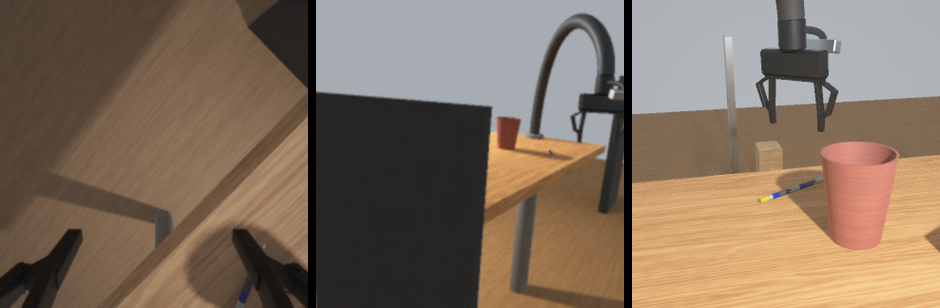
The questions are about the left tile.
The axial distance from the jaws to the pencil is 5.0 cm.
Pointing the fingers straight at the pencil calls for a shift of 9.3 cm right and 10.6 cm down.
